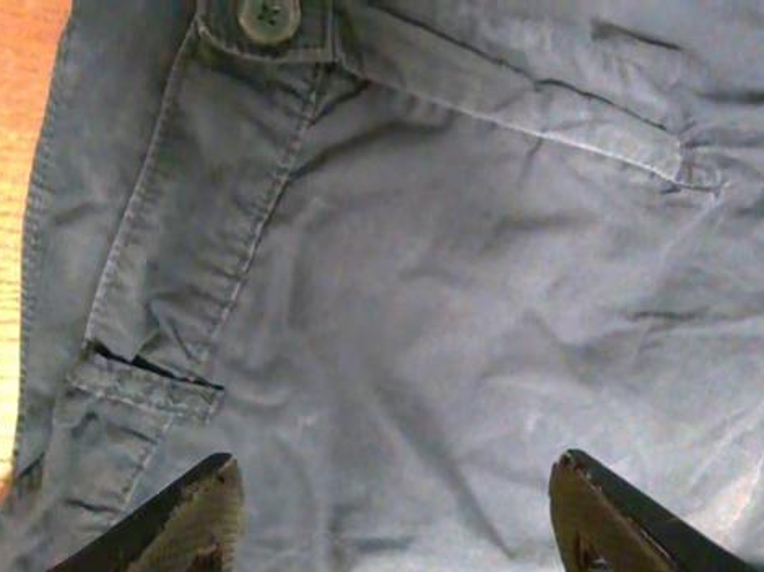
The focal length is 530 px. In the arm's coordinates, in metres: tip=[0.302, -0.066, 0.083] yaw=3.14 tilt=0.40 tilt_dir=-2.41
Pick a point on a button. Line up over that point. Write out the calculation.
Button: at (269, 31)
Spot straight below the gripper: (313, 338)
Gap right in the picture: about -0.012 m
Gap up in the picture: about 0.098 m
Picture right, in the arm's axes = (cos(yaw), sin(yaw)) = (cos(3.14), sin(3.14)) = (-1.000, 0.002)
Picture up, in the arm's axes = (-sin(yaw), cos(yaw)) = (-0.002, -1.000)
Move = gap right * picture right + gap up * picture up = -0.012 * (-1.000, 0.002) + 0.098 * (-0.002, -1.000) = (0.012, -0.098) m
Target = tip + move = (0.302, -0.066) + (0.012, -0.098) = (0.314, -0.164) m
Length of the move = sqrt(0.012^2 + (-0.098)^2) = 0.099 m
Lined up already (within 0.02 m)? 0.099 >= 0.02, so no
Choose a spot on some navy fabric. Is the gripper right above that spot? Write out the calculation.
Navy fabric: at (455, 238)
Spot straight below the gripper: (313, 338)
Gap right in the picture: about 0.052 m
Gap up in the picture: about 0.034 m
Picture right, in the arm's axes = (cos(yaw), sin(yaw)) = (cos(3.14), sin(3.14)) = (-1.000, 0.002)
Picture up, in the arm's axes = (-sin(yaw), cos(yaw)) = (-0.002, -1.000)
Move = gap right * picture right + gap up * picture up = 0.052 * (-1.000, 0.002) + 0.034 * (-0.002, -1.000) = (-0.052, -0.034) m
Target = tip + move = (0.302, -0.066) + (-0.052, -0.034) = (0.250, -0.100) m
Length of the move = sqrt((-0.052)^2 + (-0.034)^2) = 0.062 m
Lined up (within 0.02 m)? 0.062 >= 0.02, so no
